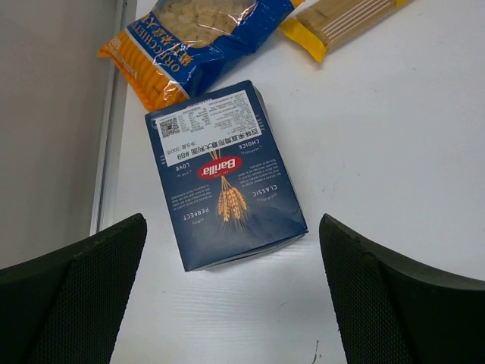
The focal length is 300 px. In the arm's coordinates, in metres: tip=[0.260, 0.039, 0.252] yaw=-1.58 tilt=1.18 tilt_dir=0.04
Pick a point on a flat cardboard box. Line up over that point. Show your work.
Flat cardboard box: at (224, 178)
Going straight down, the gripper lands at: (255, 247)
Gap right in the image ≈ -0.035 m
Gap up in the image ≈ 0.074 m
Image right, in the arm's axes = (cos(yaw), sin(yaw)) = (cos(-1.58), sin(-1.58)) = (-0.009, -1.000)
Image up, in the arm's axes = (-sin(yaw), cos(yaw)) = (1.000, -0.009)
Move = gap right × image right + gap up × image up = -0.035 × (-0.009, -1.000) + 0.074 × (1.000, -0.009) = (0.074, 0.034) m
Goal = tip + move = (0.260, 0.039) + (0.074, 0.034) = (0.334, 0.073) m
Length of the move = √(0.074² + 0.034²) = 0.081 m
Lined up before moving (within 0.02 m)? 0.081 ≥ 0.02, so no
